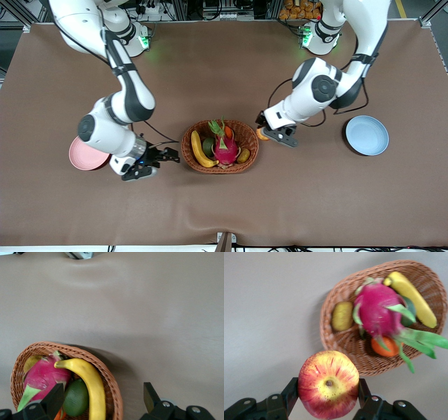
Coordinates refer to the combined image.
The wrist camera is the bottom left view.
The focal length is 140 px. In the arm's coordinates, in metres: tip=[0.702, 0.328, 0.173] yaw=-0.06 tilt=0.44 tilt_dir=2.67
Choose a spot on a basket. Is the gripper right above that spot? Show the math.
Basket: pixel (112, 389)
Where the gripper would land: (136, 365)
Offset right in the picture ≈ -0.033 m
Offset up in the picture ≈ -0.039 m
Picture right, in the arm's axes = (cos(yaw), sin(yaw)) = (cos(-0.06), sin(-0.06)) = (0.998, -0.060)
Picture up, in the arm's axes = (-sin(yaw), cos(yaw)) = (0.060, 0.998)
Move = offset right × picture right + offset up × picture up = -0.033 × (0.998, -0.060) + (-0.039) × (0.060, 0.998) = (-0.035, -0.037) m
Target = tip + move = (0.702, 0.328) + (-0.035, -0.037) = (0.667, 0.291) m
Distance to move = √((-0.035)² + (-0.037)²) = 0.051 m
Lined up (within 0.02 m)? 0.051 ≥ 0.02, so no
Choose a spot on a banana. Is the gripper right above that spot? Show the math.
Banana: pixel (93, 389)
Where the gripper would land: (136, 365)
Offset right in the picture ≈ -0.082 m
Offset up in the picture ≈ -0.047 m
Picture right, in the arm's axes = (cos(yaw), sin(yaw)) = (cos(-0.06), sin(-0.06)) = (0.998, -0.060)
Picture up, in the arm's axes = (-sin(yaw), cos(yaw)) = (0.060, 0.998)
Move = offset right × picture right + offset up × picture up = -0.082 × (0.998, -0.060) + (-0.047) × (0.060, 0.998) = (-0.085, -0.042) m
Target = tip + move = (0.702, 0.328) + (-0.085, -0.042) = (0.617, 0.286) m
Distance to move = √((-0.085)² + (-0.042)²) = 0.095 m
Lined up (within 0.02 m)? 0.095 ≥ 0.02, so no
